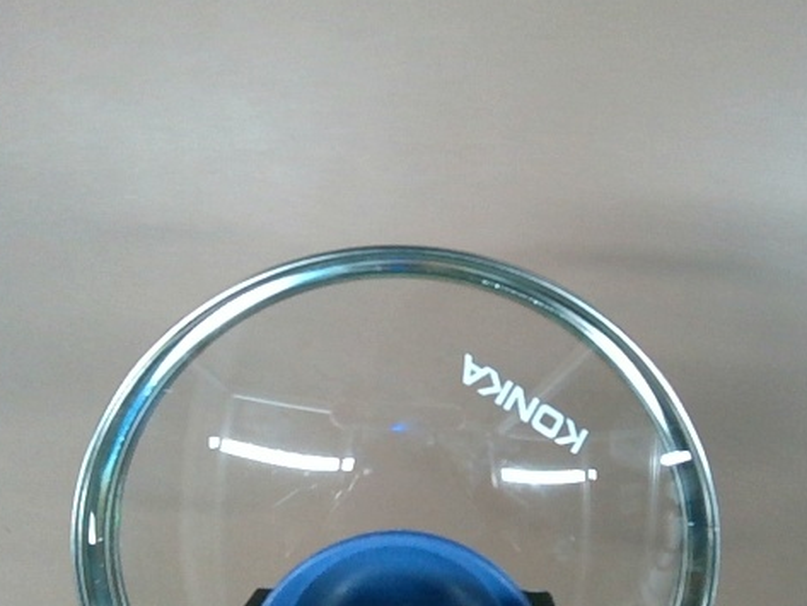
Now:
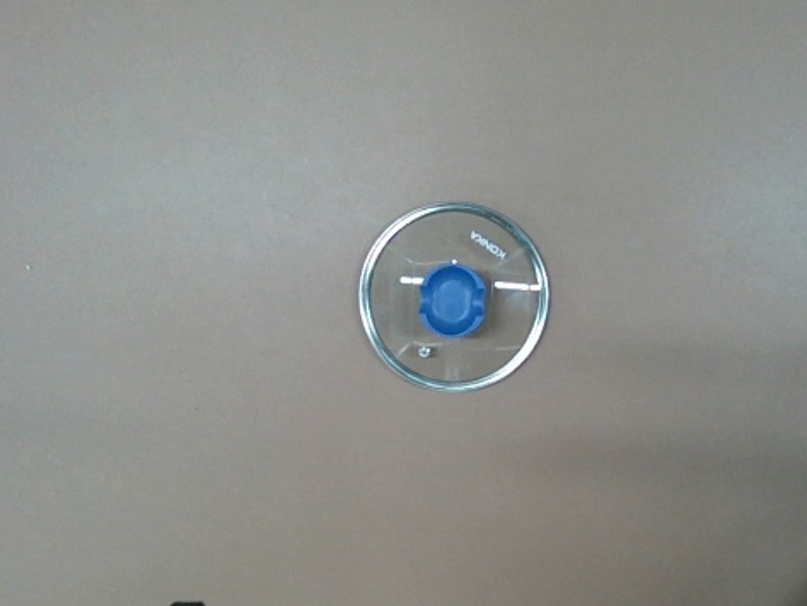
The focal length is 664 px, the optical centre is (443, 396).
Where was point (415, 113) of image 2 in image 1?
[287, 126]
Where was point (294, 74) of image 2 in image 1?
[99, 59]
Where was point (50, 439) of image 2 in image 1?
out of view
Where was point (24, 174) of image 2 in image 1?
out of view
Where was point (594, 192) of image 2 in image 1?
[557, 254]
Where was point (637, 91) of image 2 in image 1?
[628, 102]
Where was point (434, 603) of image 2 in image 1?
out of view
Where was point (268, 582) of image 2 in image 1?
out of view
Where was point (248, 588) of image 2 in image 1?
out of view
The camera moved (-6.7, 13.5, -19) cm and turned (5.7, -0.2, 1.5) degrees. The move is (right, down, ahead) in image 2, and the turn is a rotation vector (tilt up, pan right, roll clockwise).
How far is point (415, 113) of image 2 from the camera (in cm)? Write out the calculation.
In image 1: (287, 126)
Lens distortion: small
With the camera's turn undone = (287, 126) rotated by (-5.7, 0.2, -1.5) degrees = (289, 204)
Shift in x = 289 - 415 = -126 px
Pixels from centre = 289 - 443 = -154 px
Depth = (focal length · move right - pixels from centre · move ahead) / shift = (664 · (-6.7) - (-154) · (-19)) / (-126) = (-4448.8 - 2926) / (-126) = -7374.8 / (-126) = 58.5 cm
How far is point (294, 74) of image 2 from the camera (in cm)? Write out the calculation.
In image 1: (99, 59)
Lens distortion: small
With the camera's turn undone = (99, 59) rotated by (-5.7, 0.2, -1.5) degrees = (109, 147)
Shift in x = 109 - 294 = -185 px
Pixels from centre = 109 - 443 = -334 px
Depth = (focal length · move right - pixels from centre · move ahead) / shift = (664 · (-6.7) - (-334) · (-19)) / (-185) = (-4448.8 - 6346) / (-185) = -10794.8 / (-185) = 58.4 cm
